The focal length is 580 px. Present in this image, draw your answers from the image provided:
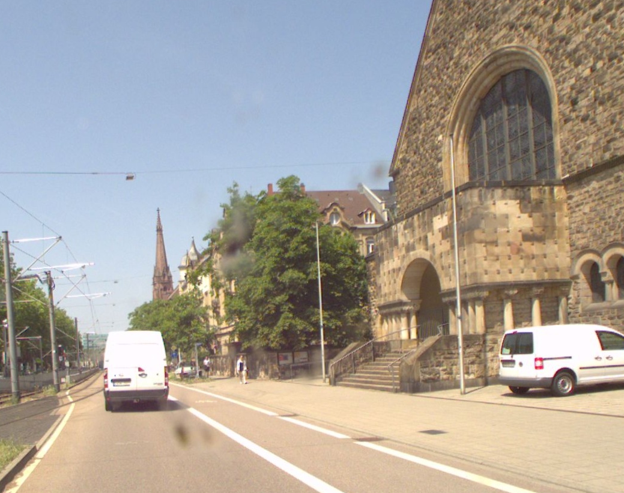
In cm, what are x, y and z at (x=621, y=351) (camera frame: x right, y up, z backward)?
(778, -283, -1669)

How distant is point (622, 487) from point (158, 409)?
13.0m

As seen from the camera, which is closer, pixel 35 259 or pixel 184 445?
pixel 184 445

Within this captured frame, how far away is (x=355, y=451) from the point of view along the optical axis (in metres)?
9.18

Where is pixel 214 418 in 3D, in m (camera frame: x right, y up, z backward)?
(-2.48, -4.22, -14.08)

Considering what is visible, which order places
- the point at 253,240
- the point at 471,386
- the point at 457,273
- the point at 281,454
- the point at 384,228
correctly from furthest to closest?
the point at 253,240 → the point at 384,228 → the point at 457,273 → the point at 471,386 → the point at 281,454

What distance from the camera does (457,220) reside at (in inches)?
749

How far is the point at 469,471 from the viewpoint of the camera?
300 inches

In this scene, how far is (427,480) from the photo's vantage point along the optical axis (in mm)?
7028

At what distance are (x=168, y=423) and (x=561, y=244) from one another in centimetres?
1545

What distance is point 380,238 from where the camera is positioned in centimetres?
2781

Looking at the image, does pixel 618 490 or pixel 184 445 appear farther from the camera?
pixel 184 445

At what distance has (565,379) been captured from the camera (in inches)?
629

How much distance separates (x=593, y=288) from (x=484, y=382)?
194 inches

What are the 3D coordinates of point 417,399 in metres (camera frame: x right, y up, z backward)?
(2.86, -4.29, -16.93)

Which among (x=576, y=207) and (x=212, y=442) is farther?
(x=576, y=207)

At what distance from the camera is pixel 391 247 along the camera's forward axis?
87.7 ft

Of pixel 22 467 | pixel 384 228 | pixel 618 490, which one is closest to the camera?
pixel 618 490

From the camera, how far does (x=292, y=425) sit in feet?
41.4

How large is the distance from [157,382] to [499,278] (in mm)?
12052

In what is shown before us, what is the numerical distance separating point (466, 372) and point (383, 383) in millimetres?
2939

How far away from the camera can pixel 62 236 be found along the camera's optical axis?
2469cm

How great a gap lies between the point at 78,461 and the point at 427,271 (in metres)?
21.1
